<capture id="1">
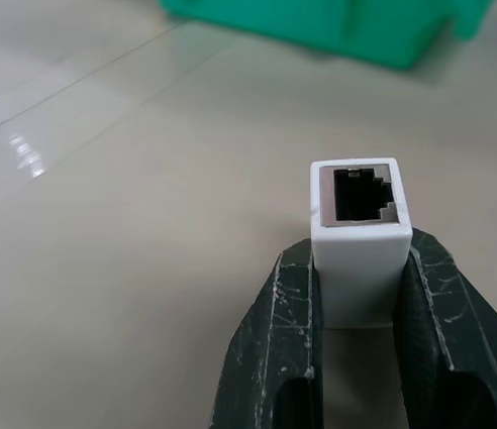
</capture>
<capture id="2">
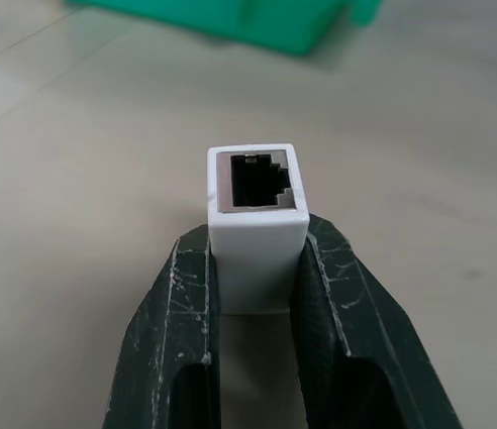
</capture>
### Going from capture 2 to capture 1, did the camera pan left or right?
left

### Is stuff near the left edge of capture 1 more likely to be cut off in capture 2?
yes

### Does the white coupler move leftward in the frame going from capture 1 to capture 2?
yes

